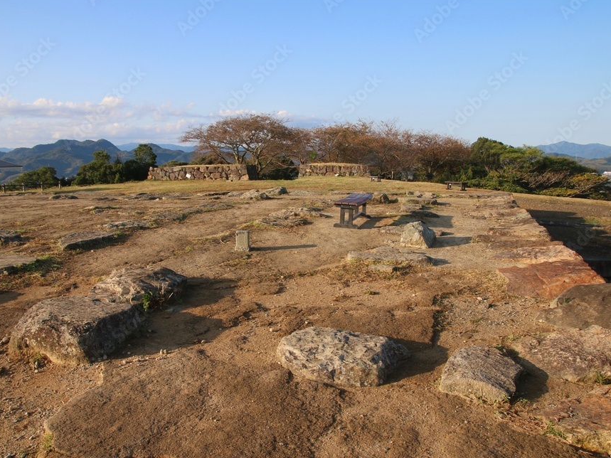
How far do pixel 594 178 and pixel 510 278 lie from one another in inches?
610

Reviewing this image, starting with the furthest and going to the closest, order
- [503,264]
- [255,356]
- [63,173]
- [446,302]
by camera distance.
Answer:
1. [63,173]
2. [503,264]
3. [446,302]
4. [255,356]

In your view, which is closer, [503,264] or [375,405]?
[375,405]

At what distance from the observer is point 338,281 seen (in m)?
5.30

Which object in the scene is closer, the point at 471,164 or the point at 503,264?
the point at 503,264

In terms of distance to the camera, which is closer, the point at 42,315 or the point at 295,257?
the point at 42,315

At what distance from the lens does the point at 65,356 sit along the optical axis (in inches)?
130

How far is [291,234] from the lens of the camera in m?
7.82

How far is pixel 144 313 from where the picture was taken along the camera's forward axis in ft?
13.9

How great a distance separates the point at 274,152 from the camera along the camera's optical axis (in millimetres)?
23987

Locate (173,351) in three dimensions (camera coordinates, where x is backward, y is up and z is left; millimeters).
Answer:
(-3523, -967, 1044)

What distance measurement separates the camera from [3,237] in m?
7.00

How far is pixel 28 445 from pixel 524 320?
12.6 ft

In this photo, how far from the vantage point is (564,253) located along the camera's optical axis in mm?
5454

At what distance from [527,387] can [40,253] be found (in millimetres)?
6293

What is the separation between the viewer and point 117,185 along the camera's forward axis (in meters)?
20.3

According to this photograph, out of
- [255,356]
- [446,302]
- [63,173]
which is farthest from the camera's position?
[63,173]

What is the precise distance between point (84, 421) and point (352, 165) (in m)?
20.5

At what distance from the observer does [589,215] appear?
11412 millimetres

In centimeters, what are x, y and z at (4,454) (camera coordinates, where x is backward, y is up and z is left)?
(-237, -121, 162)

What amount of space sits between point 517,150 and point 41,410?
861 inches

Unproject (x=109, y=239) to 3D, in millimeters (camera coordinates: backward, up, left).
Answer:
(-7167, -166, 3153)

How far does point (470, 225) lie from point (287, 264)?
4244 mm
